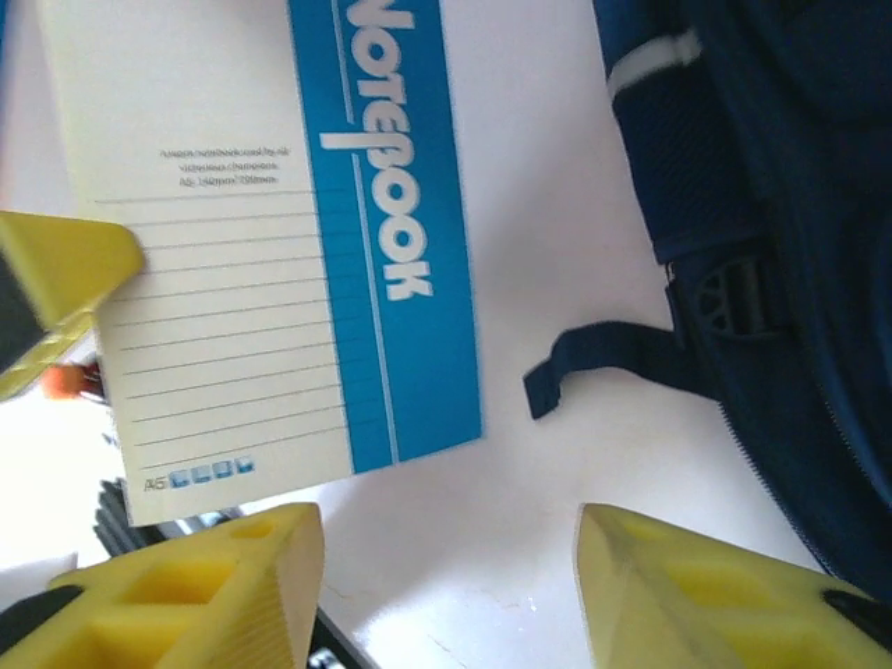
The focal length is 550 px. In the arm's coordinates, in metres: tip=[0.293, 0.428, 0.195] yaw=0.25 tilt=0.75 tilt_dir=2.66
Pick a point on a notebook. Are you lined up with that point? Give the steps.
Notebook: pixel (279, 237)
Going straight down, the gripper lands at: (682, 416)
Error right in the image: about -0.106 m
Error up in the image: about 0.068 m
Image right, in the arm's axes = (cos(yaw), sin(yaw)) = (cos(0.25), sin(0.25)) = (0.969, 0.247)
Image up, in the arm's axes = (-sin(yaw), cos(yaw)) = (-0.247, 0.969)
Move = error right * image right + error up * image up = -0.106 * (0.969, 0.247) + 0.068 * (-0.247, 0.969) = (-0.120, 0.040) m
Goal = tip + move = (0.293, 0.428) + (-0.120, 0.040) = (0.173, 0.468) m
Distance to move = sqrt((-0.120)^2 + 0.040^2) = 0.126 m
Lined up (within 0.02 m)? 0.126 >= 0.02, so no
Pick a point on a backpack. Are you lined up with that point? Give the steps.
Backpack: pixel (781, 209)
Going straight down, the gripper lands at: (682, 416)
Error right in the image: about 0.040 m
Error up in the image: about 0.076 m
Image right, in the arm's axes = (cos(yaw), sin(yaw)) = (cos(0.25), sin(0.25)) = (0.969, 0.247)
Image up, in the arm's axes = (-sin(yaw), cos(yaw)) = (-0.247, 0.969)
Move = error right * image right + error up * image up = 0.040 * (0.969, 0.247) + 0.076 * (-0.247, 0.969) = (0.020, 0.084) m
Goal = tip + move = (0.293, 0.428) + (0.020, 0.084) = (0.313, 0.512) m
Distance to move = sqrt(0.020^2 + 0.084^2) = 0.086 m
Lined up (within 0.02 m)? 0.086 >= 0.02, so no
